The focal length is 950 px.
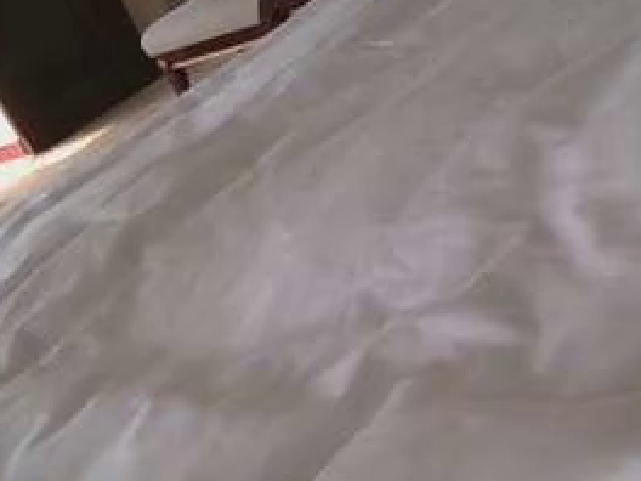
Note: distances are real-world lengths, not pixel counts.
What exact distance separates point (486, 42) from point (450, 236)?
27.4 centimetres

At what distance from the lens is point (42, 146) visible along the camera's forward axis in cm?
513.7

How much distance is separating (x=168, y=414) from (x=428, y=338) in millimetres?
132

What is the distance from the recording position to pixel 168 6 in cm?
557.2

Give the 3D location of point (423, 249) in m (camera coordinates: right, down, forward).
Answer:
(0.053, 0.005, 0.482)

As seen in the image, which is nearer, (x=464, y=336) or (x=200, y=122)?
(x=464, y=336)

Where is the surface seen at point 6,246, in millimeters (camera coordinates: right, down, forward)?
(-256, 8, 814)

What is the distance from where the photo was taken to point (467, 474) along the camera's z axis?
0.307 meters

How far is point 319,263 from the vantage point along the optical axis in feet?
1.717

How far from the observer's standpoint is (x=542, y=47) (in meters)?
0.645

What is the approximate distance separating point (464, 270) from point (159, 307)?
213mm

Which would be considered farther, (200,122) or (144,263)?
(200,122)

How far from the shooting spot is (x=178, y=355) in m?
0.513

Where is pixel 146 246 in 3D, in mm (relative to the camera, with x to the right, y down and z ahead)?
(-116, 6, 663)

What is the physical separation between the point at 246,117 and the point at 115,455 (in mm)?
438

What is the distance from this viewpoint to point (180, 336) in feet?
1.753

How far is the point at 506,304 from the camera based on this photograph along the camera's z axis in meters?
0.404

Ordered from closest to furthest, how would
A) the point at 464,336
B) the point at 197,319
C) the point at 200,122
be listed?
the point at 464,336 → the point at 197,319 → the point at 200,122

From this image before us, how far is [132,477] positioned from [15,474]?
0.084 metres

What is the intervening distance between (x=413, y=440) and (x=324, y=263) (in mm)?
191

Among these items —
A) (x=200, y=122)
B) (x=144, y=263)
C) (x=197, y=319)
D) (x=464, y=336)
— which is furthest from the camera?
(x=200, y=122)

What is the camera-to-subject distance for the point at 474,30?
761 mm
